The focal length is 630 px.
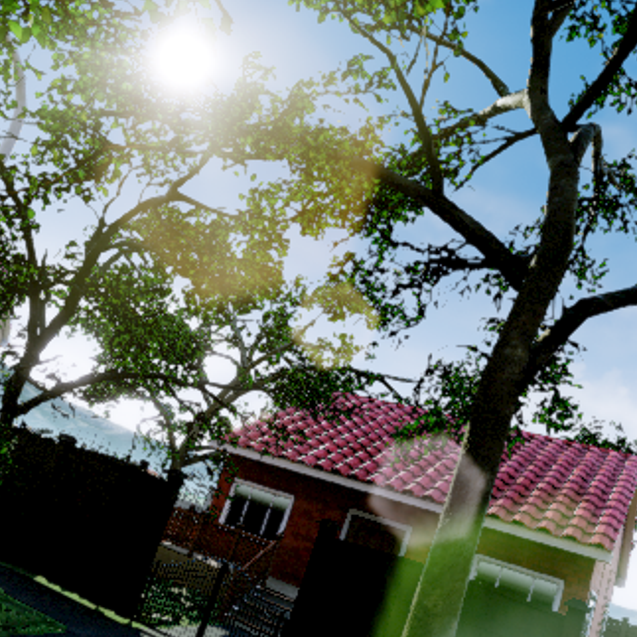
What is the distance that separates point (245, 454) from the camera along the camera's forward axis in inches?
658

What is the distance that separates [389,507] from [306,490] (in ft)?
7.82

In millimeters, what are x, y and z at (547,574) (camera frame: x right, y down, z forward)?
(4966, 5582, 12641)

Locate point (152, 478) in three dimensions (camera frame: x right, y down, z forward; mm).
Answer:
(-2944, 2973, 11449)

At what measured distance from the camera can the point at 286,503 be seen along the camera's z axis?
1626 centimetres

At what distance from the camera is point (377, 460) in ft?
52.1

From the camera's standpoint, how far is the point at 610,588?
727 inches

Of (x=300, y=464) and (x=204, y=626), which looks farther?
(x=300, y=464)

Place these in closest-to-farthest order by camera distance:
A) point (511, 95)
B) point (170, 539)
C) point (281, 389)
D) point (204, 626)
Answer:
point (281, 389) → point (204, 626) → point (511, 95) → point (170, 539)

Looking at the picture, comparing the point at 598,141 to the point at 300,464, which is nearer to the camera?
the point at 598,141

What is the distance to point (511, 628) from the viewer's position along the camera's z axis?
25.2 ft

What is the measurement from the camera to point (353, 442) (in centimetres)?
1727

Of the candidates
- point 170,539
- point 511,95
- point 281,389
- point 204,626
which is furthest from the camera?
point 170,539

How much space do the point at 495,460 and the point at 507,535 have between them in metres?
8.12

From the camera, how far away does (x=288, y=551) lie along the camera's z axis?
1562 cm

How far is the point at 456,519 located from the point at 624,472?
38.7 feet

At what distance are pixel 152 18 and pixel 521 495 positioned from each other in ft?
43.1

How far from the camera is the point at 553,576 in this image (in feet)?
41.2

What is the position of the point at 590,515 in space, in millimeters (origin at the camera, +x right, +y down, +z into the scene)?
(6135, 4471, 13207)

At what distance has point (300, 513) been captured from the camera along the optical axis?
15918 millimetres

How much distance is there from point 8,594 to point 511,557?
32.0 feet

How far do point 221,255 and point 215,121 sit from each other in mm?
2000

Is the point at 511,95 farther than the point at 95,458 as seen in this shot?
No
